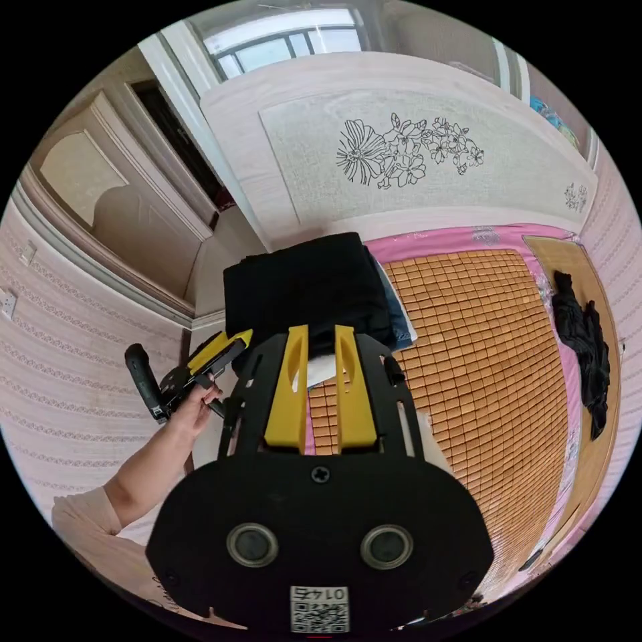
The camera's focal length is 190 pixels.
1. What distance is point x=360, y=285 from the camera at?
283 mm or so.
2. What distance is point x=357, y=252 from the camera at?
311 mm or so.
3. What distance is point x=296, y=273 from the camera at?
315 mm or so.
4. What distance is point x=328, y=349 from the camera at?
276 mm or so.
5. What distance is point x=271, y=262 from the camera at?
332 mm or so.
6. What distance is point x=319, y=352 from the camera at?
279 mm or so.
